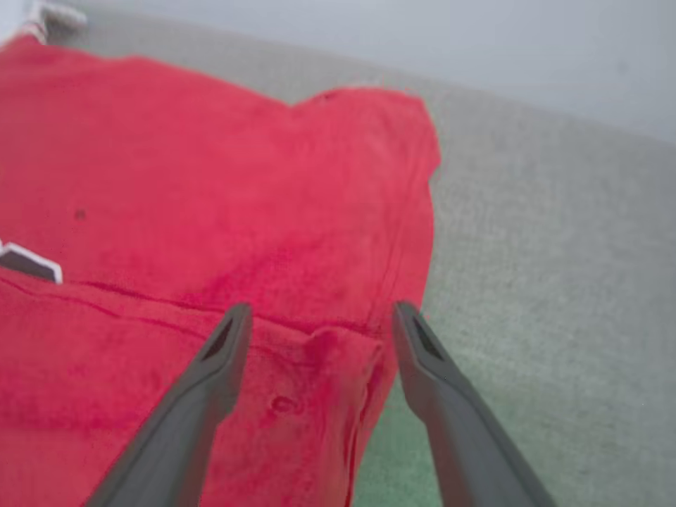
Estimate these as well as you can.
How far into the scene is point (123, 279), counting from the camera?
Approximately 14.3 cm.

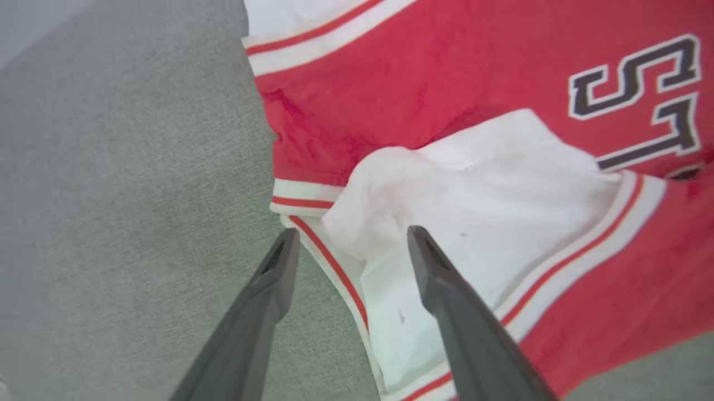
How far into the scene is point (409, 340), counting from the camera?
Approximately 14.3 cm.

